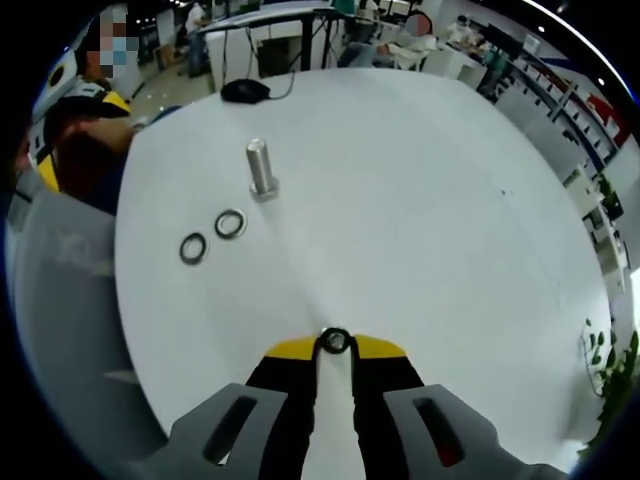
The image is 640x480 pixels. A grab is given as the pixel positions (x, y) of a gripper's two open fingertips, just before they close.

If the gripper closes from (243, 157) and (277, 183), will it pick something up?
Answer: Yes

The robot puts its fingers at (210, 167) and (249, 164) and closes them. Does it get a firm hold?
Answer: No

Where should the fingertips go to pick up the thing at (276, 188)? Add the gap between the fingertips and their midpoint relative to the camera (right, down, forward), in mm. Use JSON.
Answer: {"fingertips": [[230, 179], [289, 158]], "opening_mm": 63, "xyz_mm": [-66, -75, 192]}

